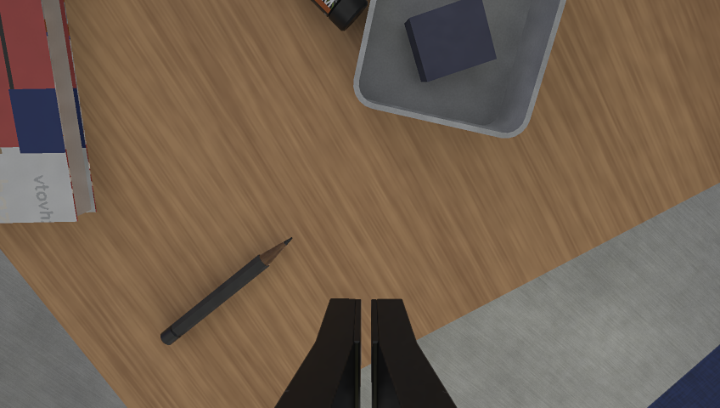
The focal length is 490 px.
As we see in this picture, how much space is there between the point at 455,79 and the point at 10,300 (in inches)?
10.52

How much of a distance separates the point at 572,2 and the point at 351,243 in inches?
6.39

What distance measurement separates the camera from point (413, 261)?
267 millimetres

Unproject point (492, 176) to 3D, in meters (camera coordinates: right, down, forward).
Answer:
(0.069, -0.014, 0.256)

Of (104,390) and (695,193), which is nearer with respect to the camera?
(695,193)

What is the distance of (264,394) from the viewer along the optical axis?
0.286 meters

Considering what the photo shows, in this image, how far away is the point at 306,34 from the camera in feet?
0.780

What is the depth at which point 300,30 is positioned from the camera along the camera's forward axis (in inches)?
9.34

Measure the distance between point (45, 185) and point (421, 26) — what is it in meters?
0.192

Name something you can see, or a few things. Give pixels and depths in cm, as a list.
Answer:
- tray (467, 91): 24.2 cm
- pencil (221, 294): 26.1 cm
- block (450, 39): 21.6 cm

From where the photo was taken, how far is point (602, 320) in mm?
277

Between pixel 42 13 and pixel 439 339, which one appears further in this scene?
pixel 439 339

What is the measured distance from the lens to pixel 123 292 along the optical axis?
0.269m

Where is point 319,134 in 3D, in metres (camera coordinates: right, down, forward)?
(-0.021, -0.035, 0.250)

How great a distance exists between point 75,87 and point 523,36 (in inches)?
8.64

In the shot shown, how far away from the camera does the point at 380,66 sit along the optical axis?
0.239 meters

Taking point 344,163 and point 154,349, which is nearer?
point 344,163

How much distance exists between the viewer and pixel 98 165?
25.2cm
